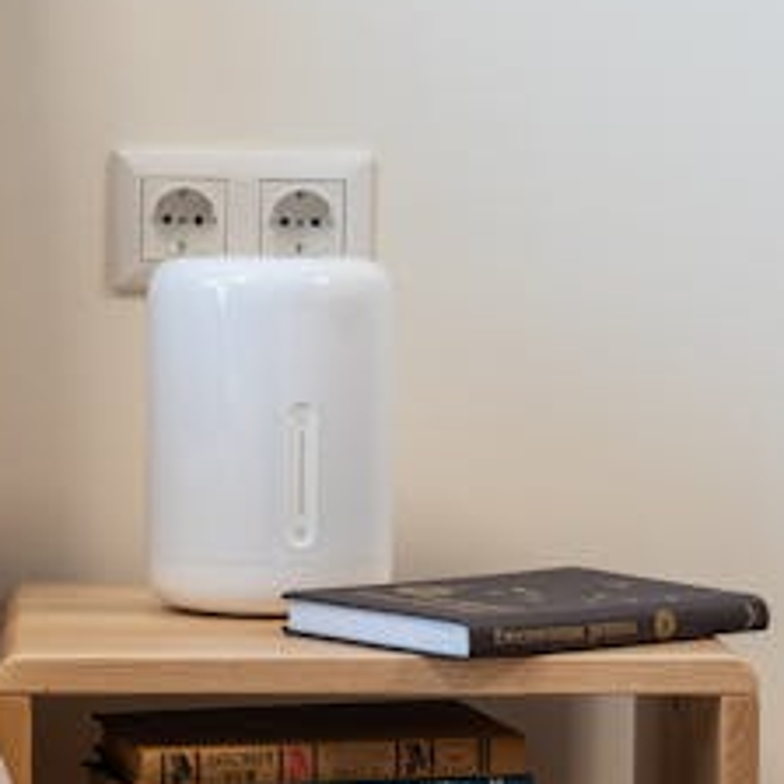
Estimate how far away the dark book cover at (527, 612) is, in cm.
151.9
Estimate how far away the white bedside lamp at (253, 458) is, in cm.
160.4
